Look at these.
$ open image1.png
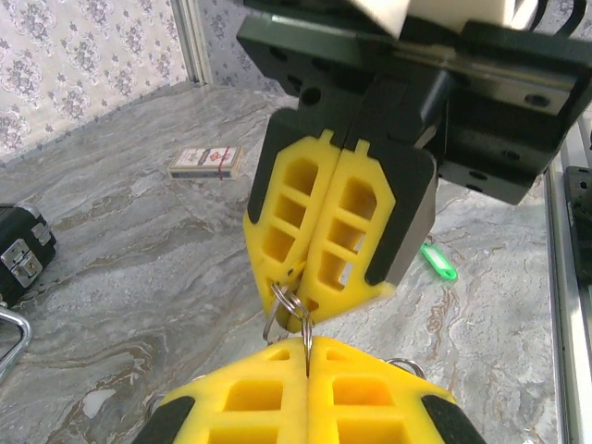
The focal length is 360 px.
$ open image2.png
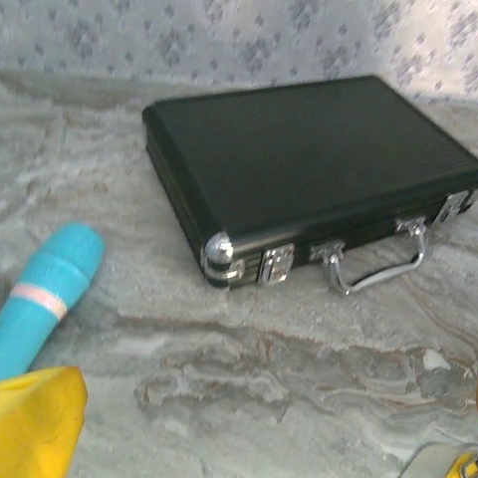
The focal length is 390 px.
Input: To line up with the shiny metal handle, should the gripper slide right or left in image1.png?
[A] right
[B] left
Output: [B]
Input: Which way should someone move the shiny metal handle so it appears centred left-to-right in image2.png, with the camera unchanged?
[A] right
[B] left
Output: [B]
